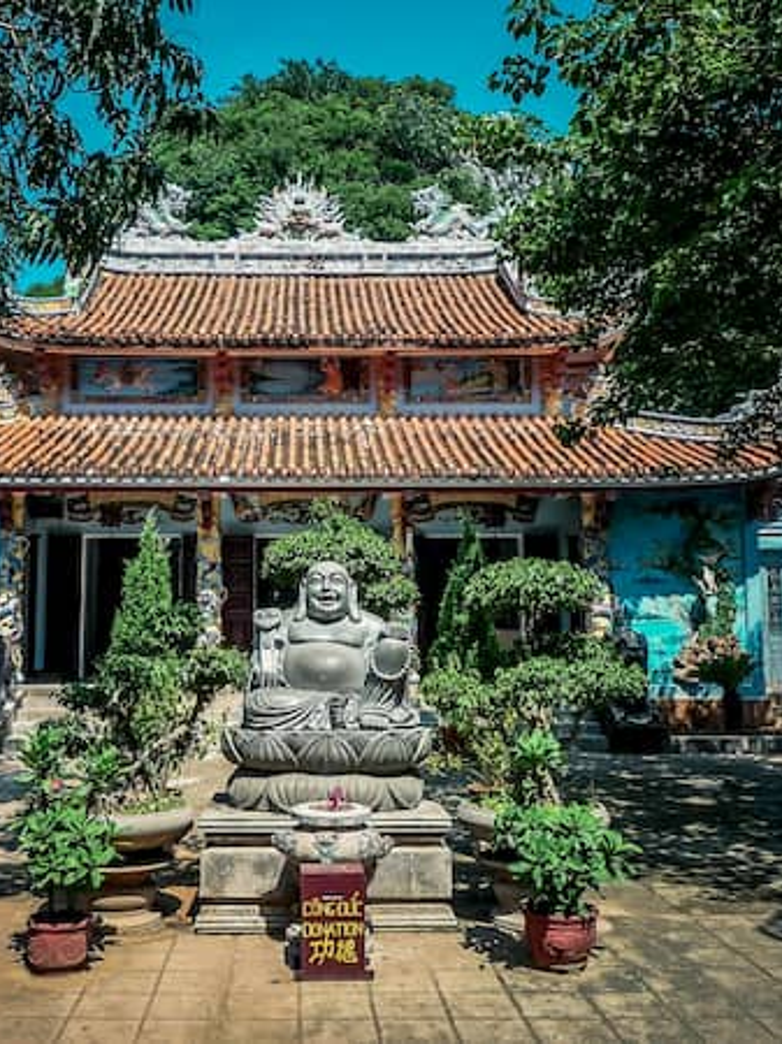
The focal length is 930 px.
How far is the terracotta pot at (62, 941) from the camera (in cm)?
422.7
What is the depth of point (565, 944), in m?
4.242
